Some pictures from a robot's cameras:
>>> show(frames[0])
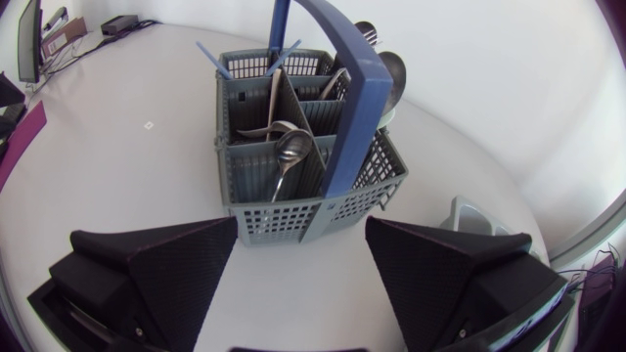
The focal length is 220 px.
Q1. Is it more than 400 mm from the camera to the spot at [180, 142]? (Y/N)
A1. N

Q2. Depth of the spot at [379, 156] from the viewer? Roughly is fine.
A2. ~211 mm

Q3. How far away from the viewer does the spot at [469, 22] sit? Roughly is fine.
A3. ~282 mm

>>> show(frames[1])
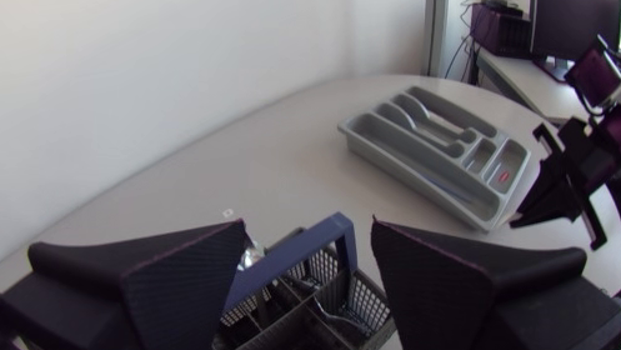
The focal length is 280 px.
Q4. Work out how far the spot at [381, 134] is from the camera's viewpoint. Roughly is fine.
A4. ~588 mm

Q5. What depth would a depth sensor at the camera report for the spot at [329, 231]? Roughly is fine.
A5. ~202 mm

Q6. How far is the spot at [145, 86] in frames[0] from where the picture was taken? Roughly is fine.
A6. ~369 mm

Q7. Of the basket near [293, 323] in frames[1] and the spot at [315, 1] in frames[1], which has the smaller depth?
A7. The basket near [293, 323] in frames[1]

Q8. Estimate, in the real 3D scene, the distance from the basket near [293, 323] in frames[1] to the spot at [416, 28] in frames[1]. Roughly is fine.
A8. ~1227 mm

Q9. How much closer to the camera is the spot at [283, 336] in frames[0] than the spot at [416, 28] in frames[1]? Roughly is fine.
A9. 884 mm

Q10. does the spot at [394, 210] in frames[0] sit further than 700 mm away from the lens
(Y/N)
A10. N

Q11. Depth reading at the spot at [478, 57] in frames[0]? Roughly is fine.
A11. ~320 mm

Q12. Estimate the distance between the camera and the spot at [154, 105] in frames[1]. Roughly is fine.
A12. ~569 mm

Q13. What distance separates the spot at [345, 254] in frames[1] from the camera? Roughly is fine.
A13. ~246 mm

